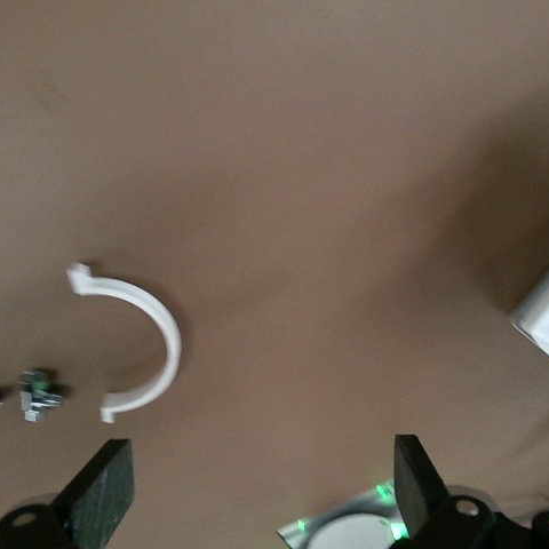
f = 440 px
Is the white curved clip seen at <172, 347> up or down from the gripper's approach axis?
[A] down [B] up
[A] down

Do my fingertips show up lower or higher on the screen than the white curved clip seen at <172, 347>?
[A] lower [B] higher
[A] lower

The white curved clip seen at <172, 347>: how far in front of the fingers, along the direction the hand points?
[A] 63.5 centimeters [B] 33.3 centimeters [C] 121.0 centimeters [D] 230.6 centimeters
[B] 33.3 centimeters

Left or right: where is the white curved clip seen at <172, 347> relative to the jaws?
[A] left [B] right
[A] left

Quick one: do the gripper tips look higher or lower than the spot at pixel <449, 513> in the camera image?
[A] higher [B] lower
[A] higher

